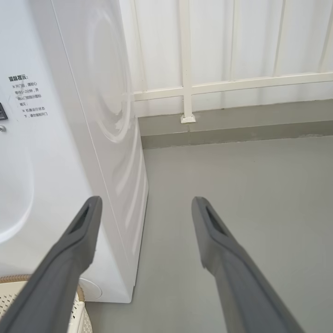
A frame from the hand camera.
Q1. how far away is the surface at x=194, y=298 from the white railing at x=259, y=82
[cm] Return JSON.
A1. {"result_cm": 92.2}

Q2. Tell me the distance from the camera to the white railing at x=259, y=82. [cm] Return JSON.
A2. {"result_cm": 105.2}

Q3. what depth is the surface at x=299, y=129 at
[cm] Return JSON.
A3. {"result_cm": 104.5}

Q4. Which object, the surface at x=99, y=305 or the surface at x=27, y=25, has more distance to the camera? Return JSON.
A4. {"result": "surface at x=99, y=305"}

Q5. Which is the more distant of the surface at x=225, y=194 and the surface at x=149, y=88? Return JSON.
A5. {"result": "surface at x=149, y=88"}

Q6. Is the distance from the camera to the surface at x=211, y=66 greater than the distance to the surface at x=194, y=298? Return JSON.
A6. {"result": true}

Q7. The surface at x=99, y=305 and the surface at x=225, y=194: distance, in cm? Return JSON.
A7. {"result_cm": 50.5}

